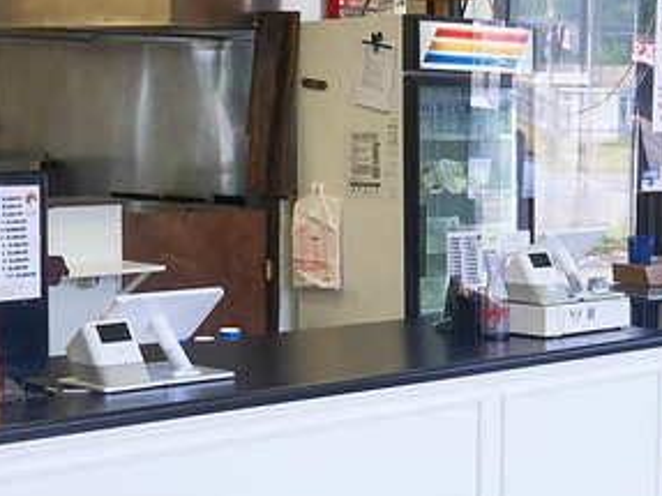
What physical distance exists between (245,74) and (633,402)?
2.95m

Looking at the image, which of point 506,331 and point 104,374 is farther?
point 506,331

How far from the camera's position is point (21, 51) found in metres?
8.14

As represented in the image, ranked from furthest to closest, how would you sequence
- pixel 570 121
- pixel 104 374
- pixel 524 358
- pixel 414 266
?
1. pixel 570 121
2. pixel 414 266
3. pixel 524 358
4. pixel 104 374

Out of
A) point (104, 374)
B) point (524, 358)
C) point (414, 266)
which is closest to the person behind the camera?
point (104, 374)

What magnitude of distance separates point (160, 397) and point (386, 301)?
3225 mm

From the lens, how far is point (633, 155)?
8.63 metres

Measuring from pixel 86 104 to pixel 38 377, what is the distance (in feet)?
12.9

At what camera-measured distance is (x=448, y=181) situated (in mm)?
7164

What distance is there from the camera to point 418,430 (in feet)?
14.8

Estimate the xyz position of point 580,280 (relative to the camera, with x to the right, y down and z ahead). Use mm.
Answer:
(788, 103, 5297)

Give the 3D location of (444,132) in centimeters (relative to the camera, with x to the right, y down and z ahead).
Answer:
(48, -50, 718)

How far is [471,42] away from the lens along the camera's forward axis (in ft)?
23.4

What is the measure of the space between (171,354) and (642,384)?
1731 mm

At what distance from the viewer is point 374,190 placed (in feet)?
23.2

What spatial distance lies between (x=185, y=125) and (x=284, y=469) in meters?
3.70

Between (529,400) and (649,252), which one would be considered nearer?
(529,400)

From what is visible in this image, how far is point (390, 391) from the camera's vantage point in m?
4.41

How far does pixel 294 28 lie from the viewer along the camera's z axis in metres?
7.24

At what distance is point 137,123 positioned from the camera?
7.80 metres

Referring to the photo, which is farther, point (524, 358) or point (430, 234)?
point (430, 234)

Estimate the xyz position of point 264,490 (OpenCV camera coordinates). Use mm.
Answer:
(-167, 604, 4120)

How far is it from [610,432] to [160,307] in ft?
5.27
